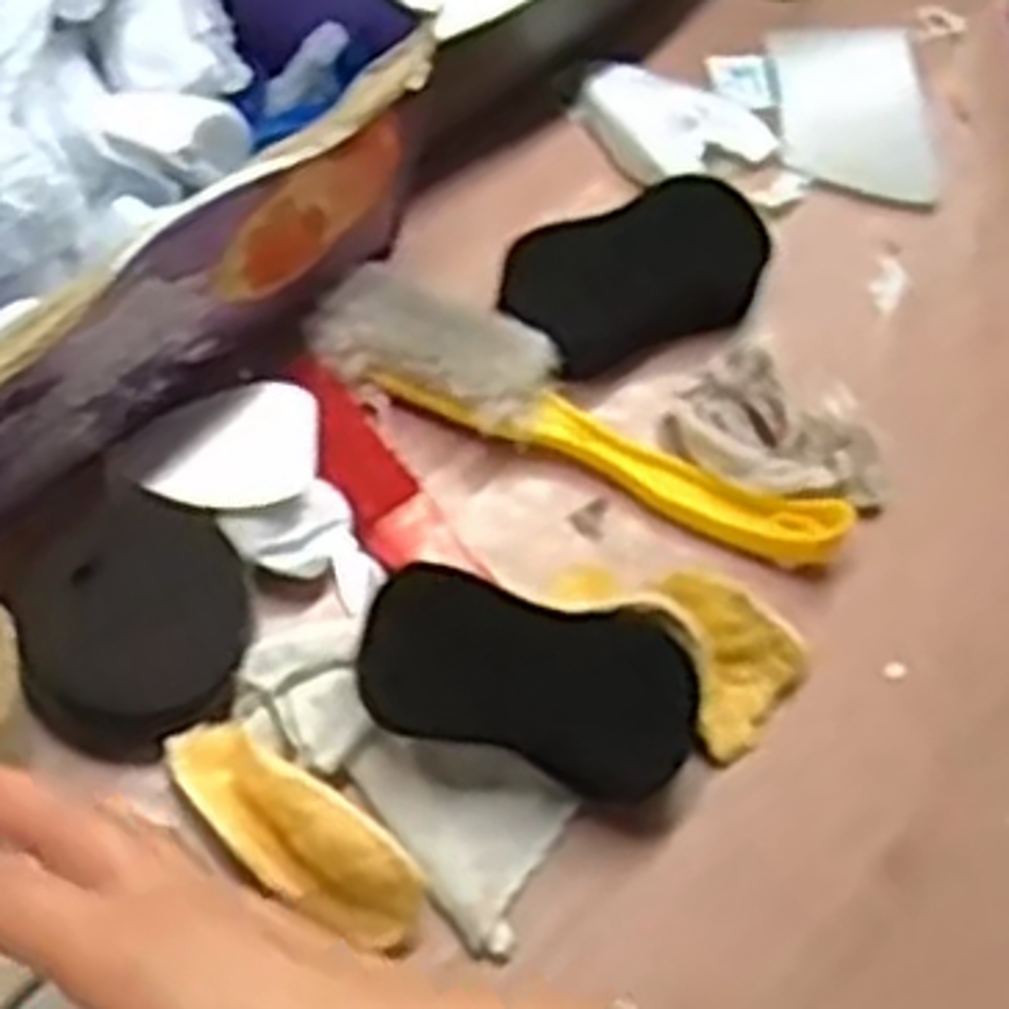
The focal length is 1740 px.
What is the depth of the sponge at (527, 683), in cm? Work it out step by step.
Edge pixels: (357, 650), (697, 722)
Real size ≈ 13.1 cm
Size in pixels = √((697 − 357)² + (722 − 650)²) = 348 px
Depth = focal length × real size / size in pixels = 1740 × 13.1 / 348 = 65.5 cm
